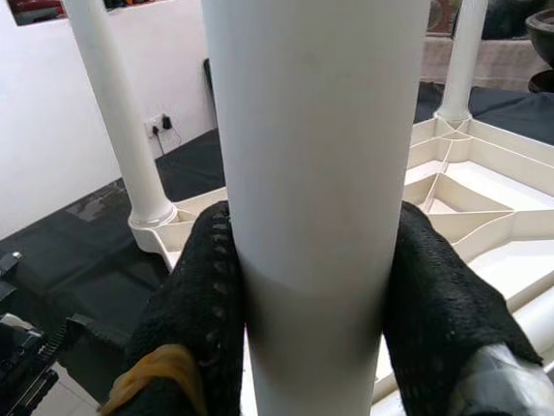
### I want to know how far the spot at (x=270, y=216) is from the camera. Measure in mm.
about 63 millimetres

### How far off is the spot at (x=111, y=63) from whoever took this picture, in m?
about 0.344 metres

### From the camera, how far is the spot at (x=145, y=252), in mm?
about 419 millimetres

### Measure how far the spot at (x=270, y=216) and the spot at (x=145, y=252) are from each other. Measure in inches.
about 15.2 inches

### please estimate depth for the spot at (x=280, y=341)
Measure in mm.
about 76 millimetres

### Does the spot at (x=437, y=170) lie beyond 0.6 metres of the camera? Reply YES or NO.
NO

